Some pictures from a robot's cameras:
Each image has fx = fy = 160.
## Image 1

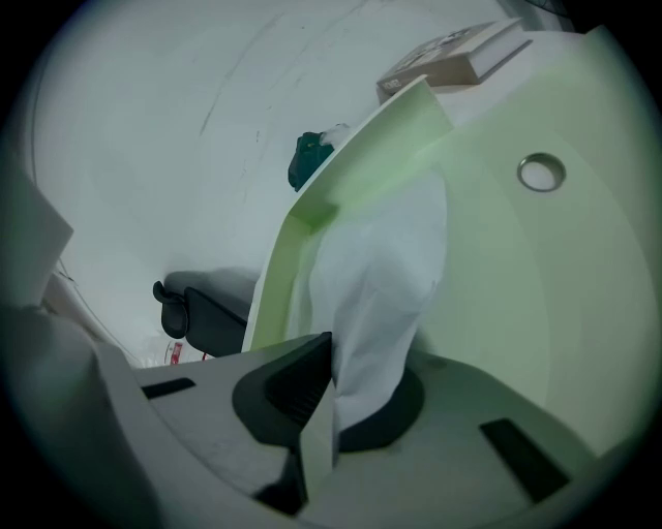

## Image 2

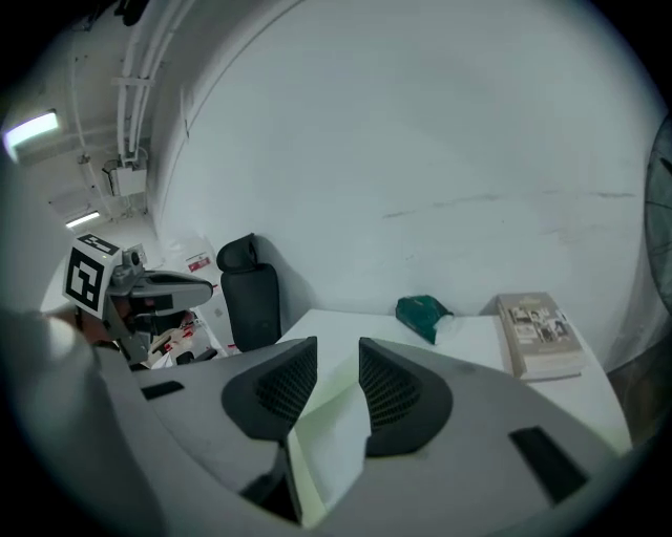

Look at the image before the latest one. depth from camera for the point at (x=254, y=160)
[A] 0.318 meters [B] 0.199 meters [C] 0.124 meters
A
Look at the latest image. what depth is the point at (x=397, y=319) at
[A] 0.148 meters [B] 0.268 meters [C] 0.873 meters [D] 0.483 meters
D
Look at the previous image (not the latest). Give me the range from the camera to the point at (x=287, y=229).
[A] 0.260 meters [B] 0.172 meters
B
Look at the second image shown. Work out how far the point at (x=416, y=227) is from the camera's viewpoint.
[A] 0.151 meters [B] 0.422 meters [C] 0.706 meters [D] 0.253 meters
B
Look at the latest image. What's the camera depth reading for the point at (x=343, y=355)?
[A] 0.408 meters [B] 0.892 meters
A
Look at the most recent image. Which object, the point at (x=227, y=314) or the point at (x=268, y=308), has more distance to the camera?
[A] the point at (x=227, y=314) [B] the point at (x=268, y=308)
A
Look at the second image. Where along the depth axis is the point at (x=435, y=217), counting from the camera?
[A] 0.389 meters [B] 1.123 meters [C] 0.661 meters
A
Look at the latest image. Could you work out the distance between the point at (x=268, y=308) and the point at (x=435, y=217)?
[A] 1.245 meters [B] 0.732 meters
B
